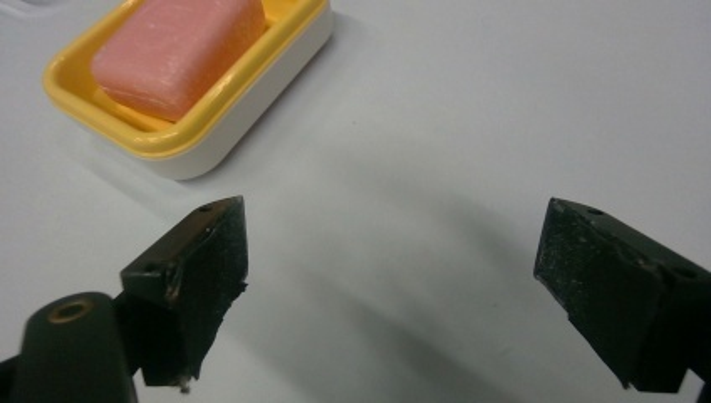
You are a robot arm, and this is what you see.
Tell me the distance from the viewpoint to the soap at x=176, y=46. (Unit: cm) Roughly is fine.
16 cm
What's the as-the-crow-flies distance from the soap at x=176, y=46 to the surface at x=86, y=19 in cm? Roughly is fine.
15 cm
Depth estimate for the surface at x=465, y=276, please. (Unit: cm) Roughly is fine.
15 cm
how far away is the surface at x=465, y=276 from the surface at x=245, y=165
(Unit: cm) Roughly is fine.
11 cm
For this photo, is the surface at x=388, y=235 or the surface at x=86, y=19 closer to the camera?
The surface at x=388, y=235
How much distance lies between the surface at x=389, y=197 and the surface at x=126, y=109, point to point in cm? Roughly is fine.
14 cm
